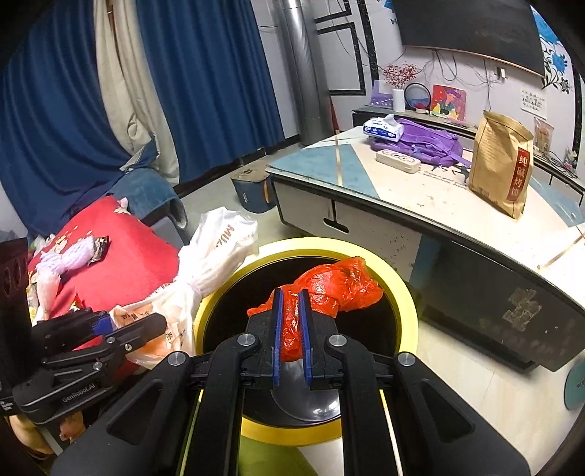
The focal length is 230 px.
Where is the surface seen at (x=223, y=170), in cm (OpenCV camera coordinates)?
(-66.7, -69.0, 206.6)

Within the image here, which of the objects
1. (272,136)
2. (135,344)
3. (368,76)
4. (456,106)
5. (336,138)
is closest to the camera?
(135,344)

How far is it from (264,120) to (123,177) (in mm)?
1408

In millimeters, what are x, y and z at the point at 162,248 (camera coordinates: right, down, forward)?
(-196, 12, 302)

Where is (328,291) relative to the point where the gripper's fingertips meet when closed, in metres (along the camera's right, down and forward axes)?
(0.025, -0.002, 0.021)

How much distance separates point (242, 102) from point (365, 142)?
1.480 metres

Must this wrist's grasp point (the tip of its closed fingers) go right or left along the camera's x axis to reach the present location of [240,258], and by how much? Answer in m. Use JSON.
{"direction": "left", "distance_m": 0.048}

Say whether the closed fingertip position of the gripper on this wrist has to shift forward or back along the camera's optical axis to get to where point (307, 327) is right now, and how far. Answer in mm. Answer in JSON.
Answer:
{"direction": "back", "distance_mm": 42}

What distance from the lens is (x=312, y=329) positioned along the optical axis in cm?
8.5

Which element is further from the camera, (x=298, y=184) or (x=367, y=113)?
(x=367, y=113)

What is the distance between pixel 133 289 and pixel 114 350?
0.153 metres

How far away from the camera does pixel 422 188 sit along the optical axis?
539 mm

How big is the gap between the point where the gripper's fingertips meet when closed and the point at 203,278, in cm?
9.2

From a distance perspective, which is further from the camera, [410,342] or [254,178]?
[254,178]

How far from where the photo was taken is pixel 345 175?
660 mm

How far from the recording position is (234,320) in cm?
31.4

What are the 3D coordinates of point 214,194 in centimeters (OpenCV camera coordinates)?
(-64.3, -38.1, 177.5)

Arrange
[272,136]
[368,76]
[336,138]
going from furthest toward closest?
[272,136], [368,76], [336,138]

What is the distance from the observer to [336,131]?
7.451ft

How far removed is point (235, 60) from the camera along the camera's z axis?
5.013 ft

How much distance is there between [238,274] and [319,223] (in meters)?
0.524

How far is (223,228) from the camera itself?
0.200m

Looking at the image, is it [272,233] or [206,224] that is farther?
[272,233]

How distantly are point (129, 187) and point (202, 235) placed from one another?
1.146m

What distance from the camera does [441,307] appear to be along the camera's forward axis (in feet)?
1.762

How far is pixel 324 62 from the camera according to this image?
1756 millimetres

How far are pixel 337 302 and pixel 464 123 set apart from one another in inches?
69.57
